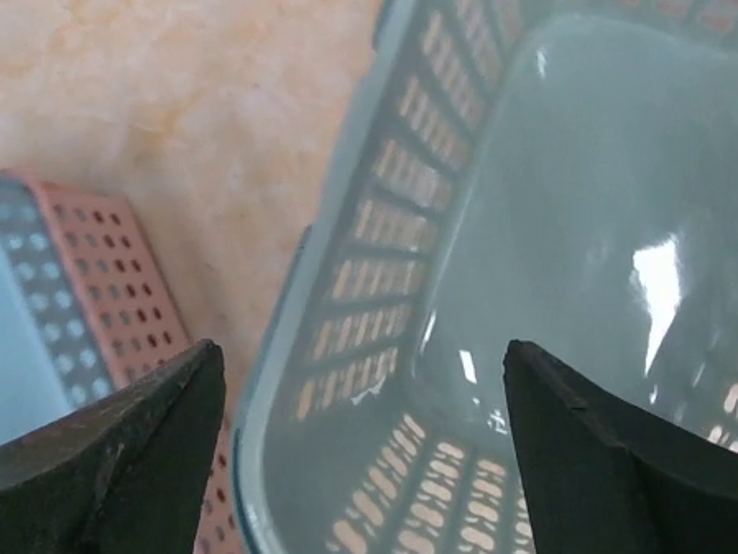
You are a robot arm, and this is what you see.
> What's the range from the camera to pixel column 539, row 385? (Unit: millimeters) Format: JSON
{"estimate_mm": 121}
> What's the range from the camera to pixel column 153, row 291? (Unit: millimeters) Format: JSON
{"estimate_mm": 363}
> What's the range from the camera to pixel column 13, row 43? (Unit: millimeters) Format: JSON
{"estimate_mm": 415}
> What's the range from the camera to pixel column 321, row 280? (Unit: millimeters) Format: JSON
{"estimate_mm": 196}
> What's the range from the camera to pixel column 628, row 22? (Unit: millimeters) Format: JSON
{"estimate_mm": 320}
